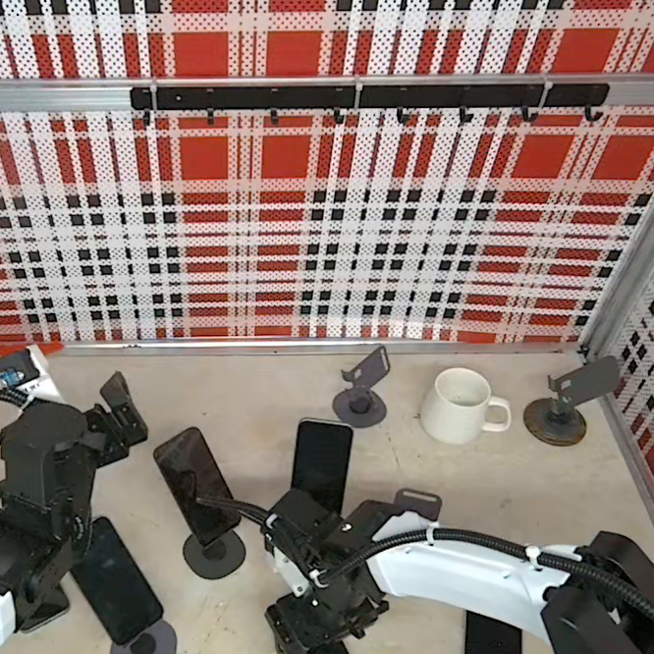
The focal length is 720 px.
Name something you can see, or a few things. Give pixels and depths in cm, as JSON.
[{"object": "black hook rail", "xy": [526, 97], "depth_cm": 89.7}]
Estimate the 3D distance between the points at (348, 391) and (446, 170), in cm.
34.7
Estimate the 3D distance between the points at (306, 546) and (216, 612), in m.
0.269
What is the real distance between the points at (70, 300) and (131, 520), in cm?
41.1
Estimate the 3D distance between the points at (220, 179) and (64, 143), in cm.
22.2
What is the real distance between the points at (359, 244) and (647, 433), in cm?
54.3
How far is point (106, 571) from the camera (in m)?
0.825
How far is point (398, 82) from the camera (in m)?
0.894
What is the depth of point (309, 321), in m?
1.269
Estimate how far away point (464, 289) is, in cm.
121.0
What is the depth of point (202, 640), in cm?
91.0
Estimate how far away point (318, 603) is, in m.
0.759
